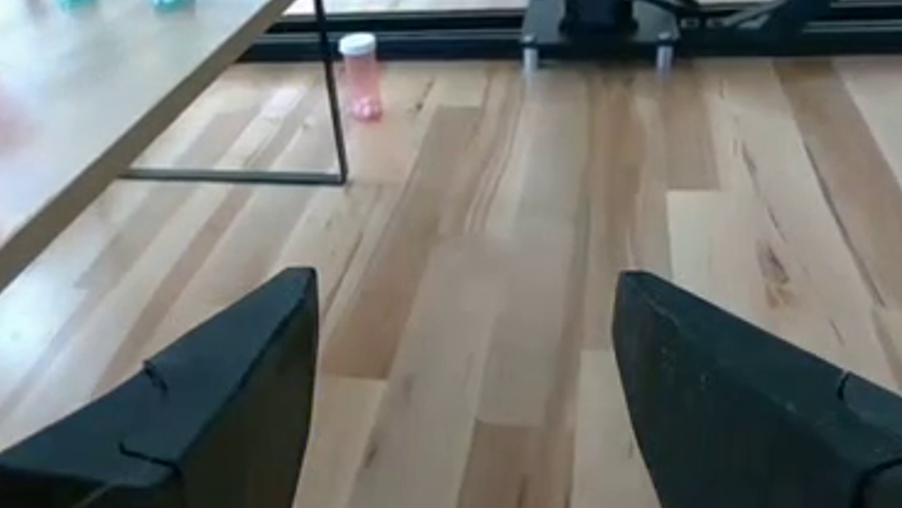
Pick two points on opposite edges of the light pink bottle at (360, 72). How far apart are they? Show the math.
True size ≈ 6.5 cm
Endpoints: (356, 34), (365, 120)
Apparent size = √((365 − 356)² + (120 − 34)²) = 86 px
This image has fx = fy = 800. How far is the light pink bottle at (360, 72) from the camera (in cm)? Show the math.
Distance from the camera = focal length × true size / apparent size = 800 × 6.5 / 86 = 60.5 cm
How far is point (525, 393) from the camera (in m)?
0.36
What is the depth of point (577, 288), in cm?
41.6
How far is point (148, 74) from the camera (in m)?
0.34
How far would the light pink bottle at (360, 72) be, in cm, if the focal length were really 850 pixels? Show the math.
Distance from the camera = focal length × true size / apparent size = 850 × 6.5 / 86 = 64.2 cm
